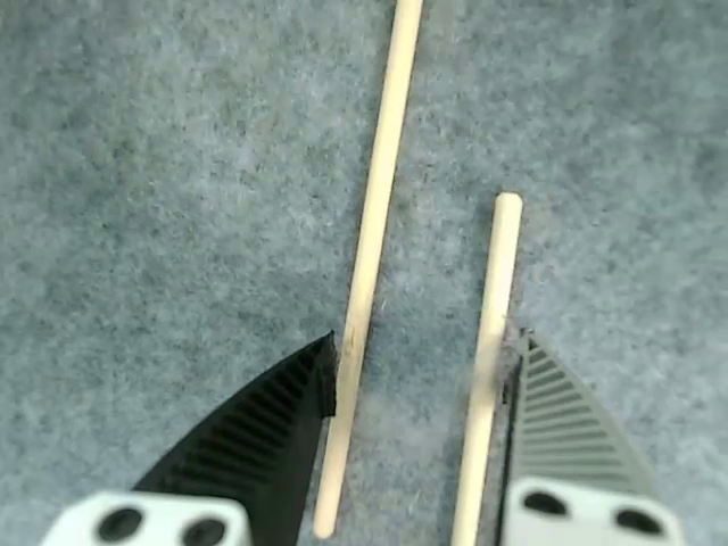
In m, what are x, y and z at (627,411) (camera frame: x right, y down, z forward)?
(0.063, 0.033, 0.123)

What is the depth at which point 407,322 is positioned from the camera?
0.423ft

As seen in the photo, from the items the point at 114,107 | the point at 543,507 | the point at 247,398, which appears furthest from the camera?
the point at 114,107

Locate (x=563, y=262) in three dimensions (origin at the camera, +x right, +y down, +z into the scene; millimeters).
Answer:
(46, -2, 120)

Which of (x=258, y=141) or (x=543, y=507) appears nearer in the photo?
(x=543, y=507)

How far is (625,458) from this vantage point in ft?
0.281

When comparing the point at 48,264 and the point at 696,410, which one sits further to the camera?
the point at 48,264

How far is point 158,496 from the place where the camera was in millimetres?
79

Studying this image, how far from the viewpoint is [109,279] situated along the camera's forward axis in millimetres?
138

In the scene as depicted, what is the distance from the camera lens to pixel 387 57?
4.60 inches

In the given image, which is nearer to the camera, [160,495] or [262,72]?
[160,495]

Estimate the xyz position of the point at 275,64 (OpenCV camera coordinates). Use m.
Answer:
(-0.021, -0.048, 0.120)

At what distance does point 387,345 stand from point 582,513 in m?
0.064

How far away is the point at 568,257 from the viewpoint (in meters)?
0.120

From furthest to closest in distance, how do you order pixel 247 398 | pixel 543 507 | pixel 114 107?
pixel 114 107, pixel 247 398, pixel 543 507

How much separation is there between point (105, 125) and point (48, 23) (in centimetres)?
2.9

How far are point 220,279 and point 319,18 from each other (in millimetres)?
67

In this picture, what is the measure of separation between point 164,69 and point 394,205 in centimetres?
6.5

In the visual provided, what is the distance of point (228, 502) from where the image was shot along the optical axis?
8.2cm

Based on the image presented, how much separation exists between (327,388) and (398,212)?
46 millimetres

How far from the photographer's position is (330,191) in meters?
0.124

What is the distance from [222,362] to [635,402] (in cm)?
10.3

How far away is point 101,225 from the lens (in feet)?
0.446
